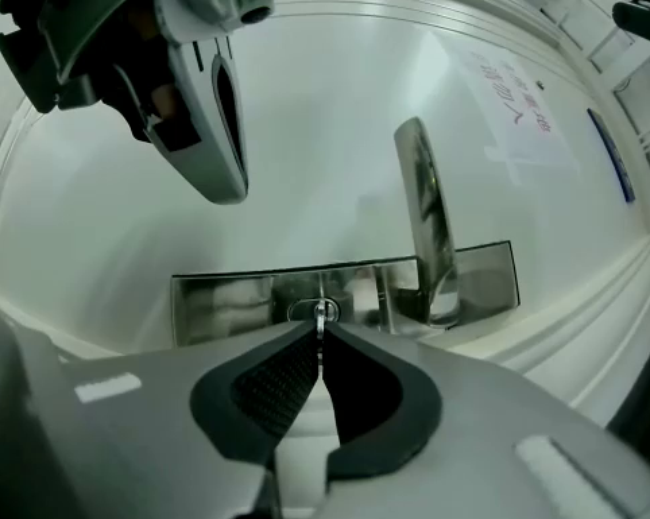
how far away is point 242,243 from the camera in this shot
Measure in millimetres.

166

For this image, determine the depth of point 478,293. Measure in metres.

0.160

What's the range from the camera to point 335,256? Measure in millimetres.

166

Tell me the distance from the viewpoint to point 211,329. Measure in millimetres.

151

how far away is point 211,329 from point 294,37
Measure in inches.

15.1

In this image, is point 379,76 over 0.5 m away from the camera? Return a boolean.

False

